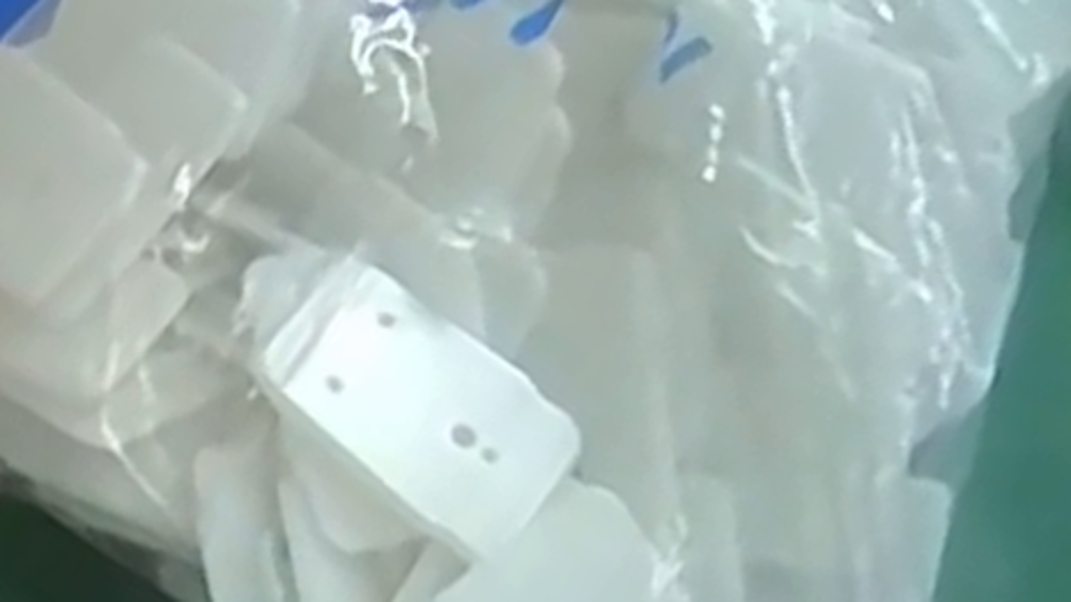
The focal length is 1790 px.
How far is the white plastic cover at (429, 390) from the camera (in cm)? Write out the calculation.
Edge pixels: (247, 274), (541, 508)
Real size: about 8.1 cm
Apparent size = sqrt((541 - 247)^2 + (508 - 274)^2) = 376 px
Depth = focal length * real size / apparent size = 1790 * 8.1 / 376 = 38.6 cm
